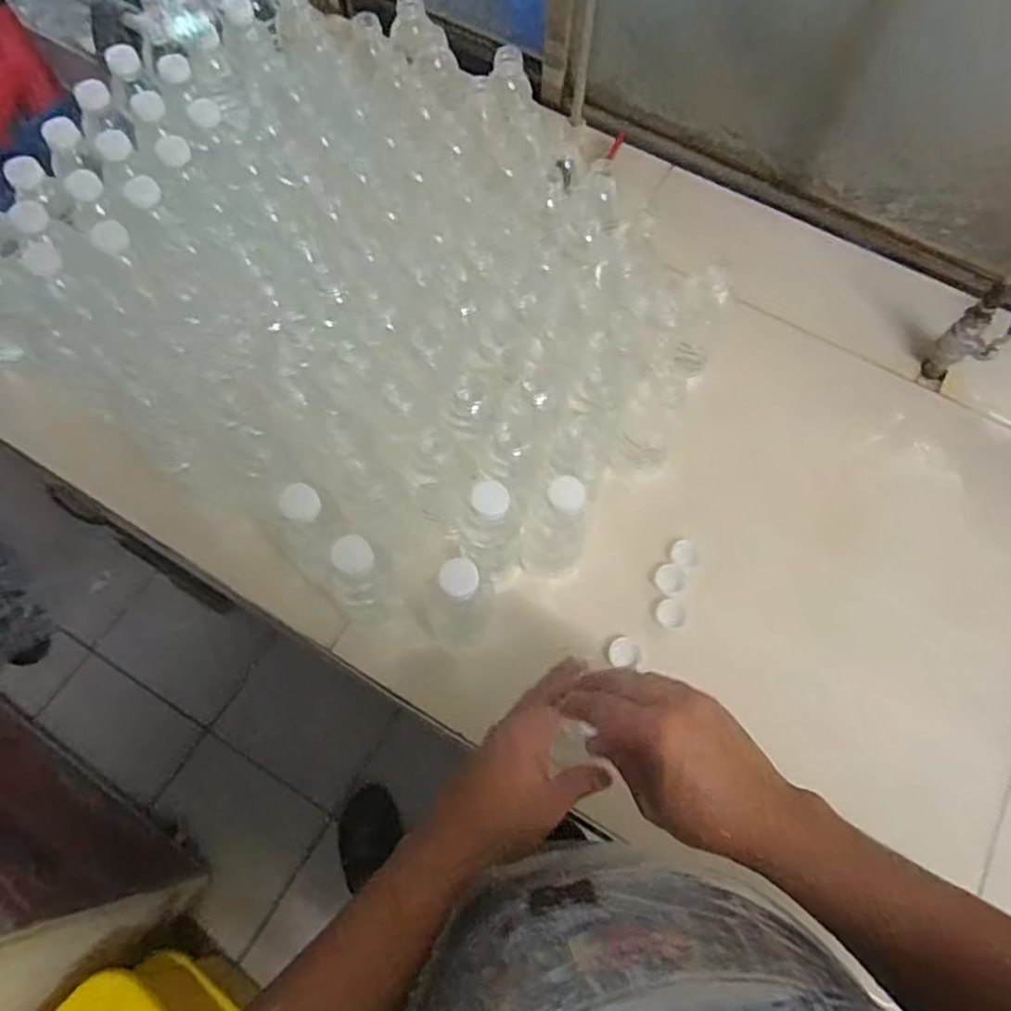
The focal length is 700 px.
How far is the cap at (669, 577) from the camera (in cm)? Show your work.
Endpoints: (652, 579), (686, 579)
Actual span ≈ 3.5 cm
Span in the image = 686 − 652 = 34 px
Depth = focal length × actual span ÷ span in the image = 700 × 3.5 ÷ 34 = 72.1 cm
